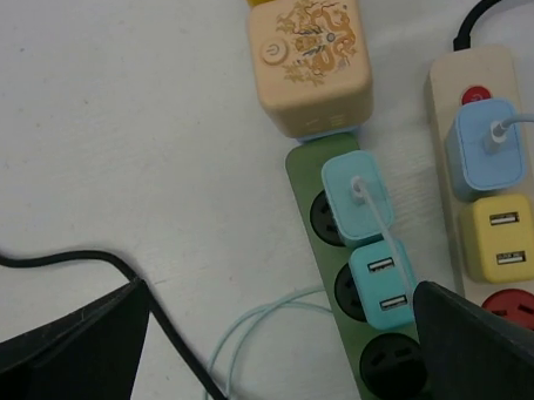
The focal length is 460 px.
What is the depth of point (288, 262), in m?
0.306
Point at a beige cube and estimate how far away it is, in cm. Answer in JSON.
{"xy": [311, 60], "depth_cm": 22.1}
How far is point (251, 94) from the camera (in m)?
0.317
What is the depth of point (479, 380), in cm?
10.1
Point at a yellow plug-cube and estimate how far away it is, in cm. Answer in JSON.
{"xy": [499, 234], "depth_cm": 20.8}
